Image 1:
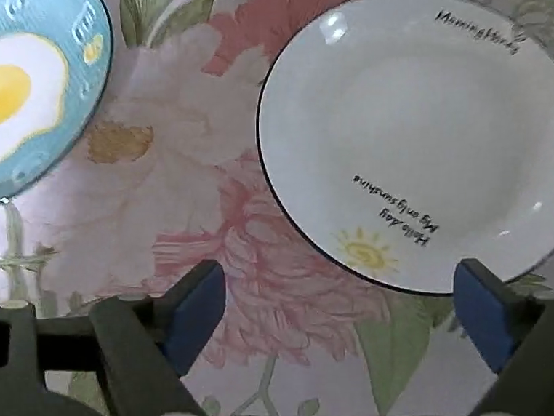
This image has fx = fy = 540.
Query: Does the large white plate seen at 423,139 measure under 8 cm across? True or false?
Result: False
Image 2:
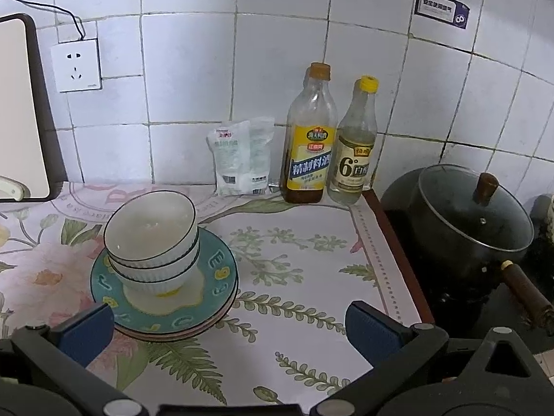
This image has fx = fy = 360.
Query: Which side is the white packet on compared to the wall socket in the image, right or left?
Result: right
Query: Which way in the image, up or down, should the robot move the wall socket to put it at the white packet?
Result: down
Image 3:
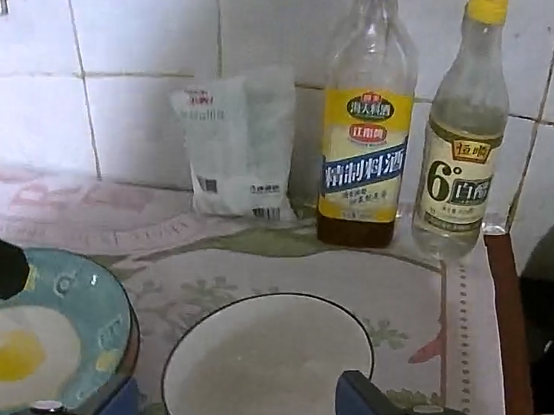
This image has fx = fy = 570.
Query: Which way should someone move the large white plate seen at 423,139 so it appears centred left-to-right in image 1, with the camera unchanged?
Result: left
